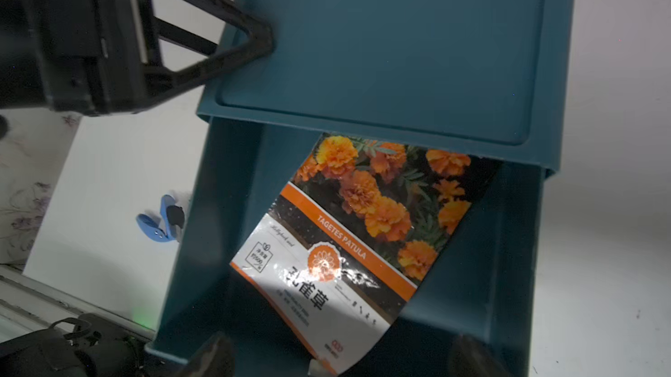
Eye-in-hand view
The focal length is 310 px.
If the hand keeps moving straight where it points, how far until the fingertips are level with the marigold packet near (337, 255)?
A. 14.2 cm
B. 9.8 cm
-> B
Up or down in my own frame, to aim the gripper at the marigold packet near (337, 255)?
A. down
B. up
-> A
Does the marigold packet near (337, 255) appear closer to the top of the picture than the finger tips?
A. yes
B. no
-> A
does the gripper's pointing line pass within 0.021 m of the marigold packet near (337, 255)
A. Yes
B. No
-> B
